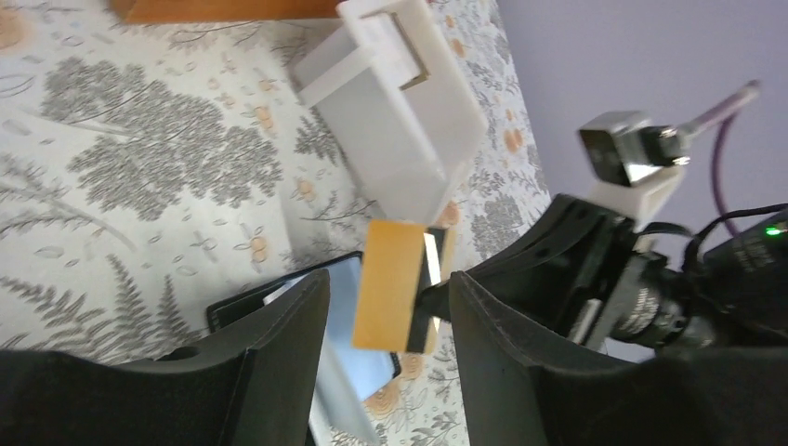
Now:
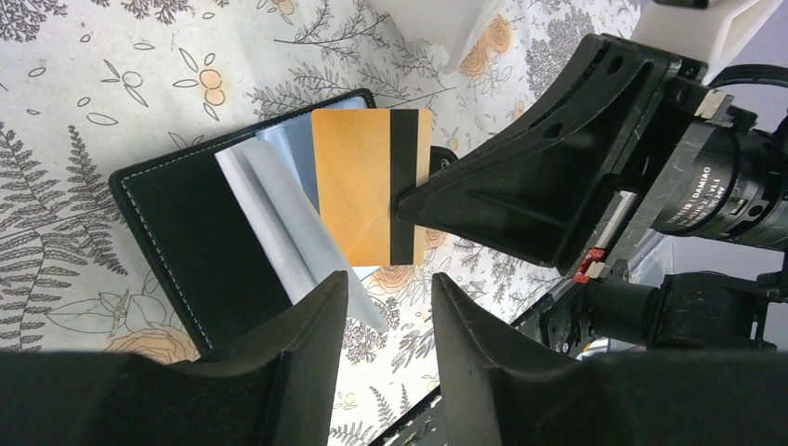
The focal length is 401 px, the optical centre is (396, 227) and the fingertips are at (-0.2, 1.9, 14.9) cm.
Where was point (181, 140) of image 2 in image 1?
[234, 287]
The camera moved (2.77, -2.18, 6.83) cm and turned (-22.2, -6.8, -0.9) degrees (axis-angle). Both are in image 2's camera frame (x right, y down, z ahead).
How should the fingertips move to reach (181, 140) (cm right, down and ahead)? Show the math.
Same point in image 1: (234, 287)
Lens distortion: small
Corrected for the turn = (234, 287) rotated by (22.2, 6.8, 0.9) degrees = (285, 128)
Parallax in x = 285 − 181 = 104 px
Pixels from centre = 285 − 396 = -111 px
Depth = (focal length × move right − pixels from centre × move ahead) / parallax = (401 × 2.77 − (-111) × 6.83) / 104 = (1110.77 − (-758.13)) / 104 = 1868.9 / 104 = 18.0 cm
Right of the camera = (x − centre x) × depth / focal length = (181 − 396) × 18.0 / 401 = -9.7 cm
Down from the camera = (y − centre y) × depth / focal length = (140 − 227) × 18.0 / 401 = -3.9 cm
Offset = (right, down, depth) − fingertips = (-9.7, -3.9, 18.0) − (-0.2, 1.9, 14.9) = (-9.5, -5.8, 3.1) cm
If I closed now, would that point be between the fingertips? no
